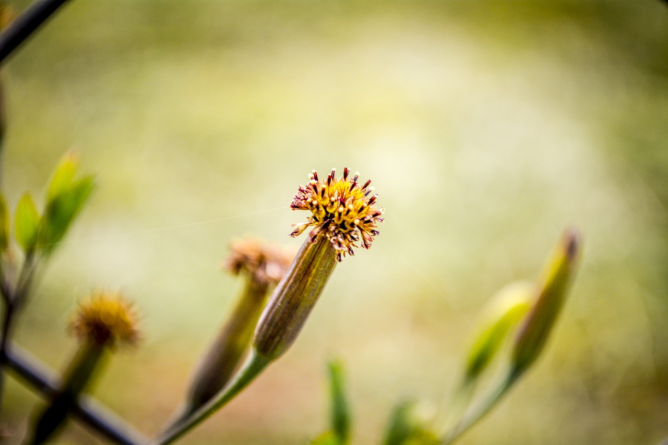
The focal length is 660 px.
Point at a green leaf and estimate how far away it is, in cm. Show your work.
Position in the image: (338, 403)
Edge pixels: (333, 361), (343, 443)
Apparent size = sqrt((343 - 333)**2 + (443 - 361)**2) = 83 px
Actual size ~ 1.3 cm
Depth = focal length * actual size / apparent size = 660 * 1.3 / 83 = 10.3 cm
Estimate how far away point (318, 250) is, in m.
0.084
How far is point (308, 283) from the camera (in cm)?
8.4
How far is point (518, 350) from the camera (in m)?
0.124
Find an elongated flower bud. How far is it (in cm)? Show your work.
Position in the image: (317, 254)
Edge pixels: (264, 357), (357, 173)
Apparent size = sqrt((357 - 264)**2 + (357 - 173)**2) = 206 px
Actual size ~ 2.7 cm
Depth = focal length * actual size / apparent size = 660 * 2.7 / 206 = 8.7 cm
